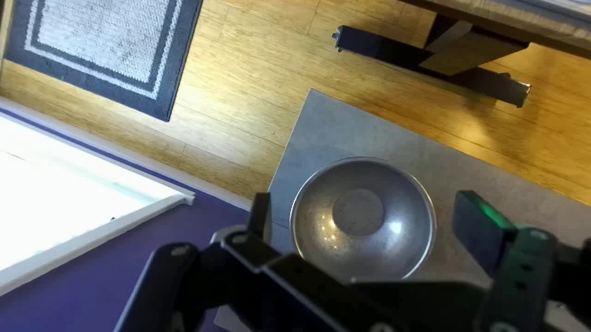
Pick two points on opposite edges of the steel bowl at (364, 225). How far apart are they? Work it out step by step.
True size ≈ 19.7 cm
Opposite edges: (290, 220), (435, 218)
Apparent size = √((435 − 290)² + (220 − 218)²) = 145 px
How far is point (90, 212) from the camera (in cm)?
102.0
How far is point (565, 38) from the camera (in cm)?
45.1
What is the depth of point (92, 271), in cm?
73.5
